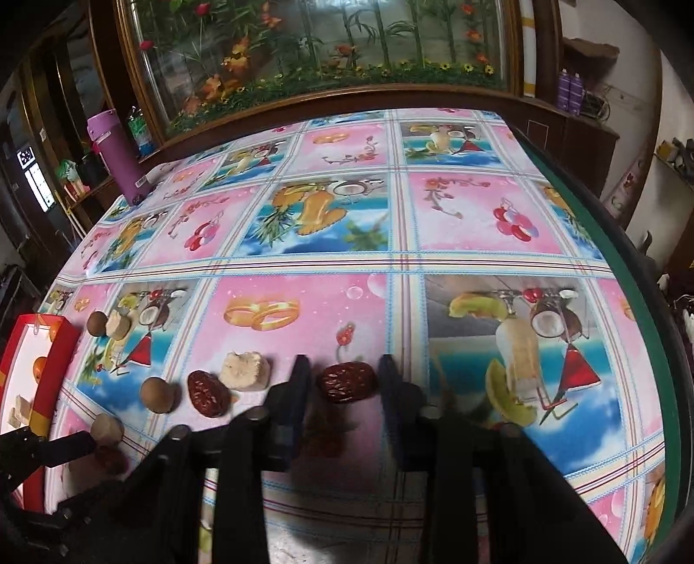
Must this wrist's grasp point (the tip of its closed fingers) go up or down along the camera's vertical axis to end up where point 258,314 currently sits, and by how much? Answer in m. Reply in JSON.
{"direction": "up", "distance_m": 0.023}

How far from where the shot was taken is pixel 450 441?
6.3cm

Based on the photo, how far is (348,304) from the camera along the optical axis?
0.155 metres

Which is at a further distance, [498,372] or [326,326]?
[326,326]

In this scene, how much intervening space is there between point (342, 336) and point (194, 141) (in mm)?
1358

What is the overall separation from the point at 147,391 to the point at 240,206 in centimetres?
20.4

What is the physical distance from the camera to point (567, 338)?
0.373ft

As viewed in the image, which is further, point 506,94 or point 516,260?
point 506,94

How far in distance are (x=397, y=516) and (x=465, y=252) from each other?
160 millimetres

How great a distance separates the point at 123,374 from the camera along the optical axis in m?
0.143

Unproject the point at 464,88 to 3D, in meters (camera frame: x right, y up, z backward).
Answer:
(0.496, 0.842, -0.772)

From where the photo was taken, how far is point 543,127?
0.736m

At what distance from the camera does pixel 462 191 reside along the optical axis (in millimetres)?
217

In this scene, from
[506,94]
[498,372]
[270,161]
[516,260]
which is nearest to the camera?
[498,372]

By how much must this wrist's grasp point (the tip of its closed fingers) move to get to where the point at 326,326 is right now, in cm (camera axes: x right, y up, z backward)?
(-1.1, 1.8, -1.8)

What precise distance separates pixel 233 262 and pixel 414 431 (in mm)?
177

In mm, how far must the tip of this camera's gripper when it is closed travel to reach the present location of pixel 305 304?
48

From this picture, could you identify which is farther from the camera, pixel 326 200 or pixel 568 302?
pixel 326 200

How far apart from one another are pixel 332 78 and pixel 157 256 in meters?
1.083

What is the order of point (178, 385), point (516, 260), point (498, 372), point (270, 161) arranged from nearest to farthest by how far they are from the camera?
point (498, 372) < point (178, 385) < point (516, 260) < point (270, 161)

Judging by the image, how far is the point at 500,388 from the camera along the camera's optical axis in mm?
108

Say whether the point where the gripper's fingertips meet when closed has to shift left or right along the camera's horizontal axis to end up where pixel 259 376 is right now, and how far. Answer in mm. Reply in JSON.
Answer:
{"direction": "left", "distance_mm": 42}

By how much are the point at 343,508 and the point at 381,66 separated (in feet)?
4.159

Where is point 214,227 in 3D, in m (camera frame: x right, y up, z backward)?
(-0.129, 0.065, -0.239)

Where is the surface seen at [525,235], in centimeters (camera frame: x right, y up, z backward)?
(14.1, 4.5, -17.0)

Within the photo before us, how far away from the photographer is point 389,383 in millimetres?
98

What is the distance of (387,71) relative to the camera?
814mm
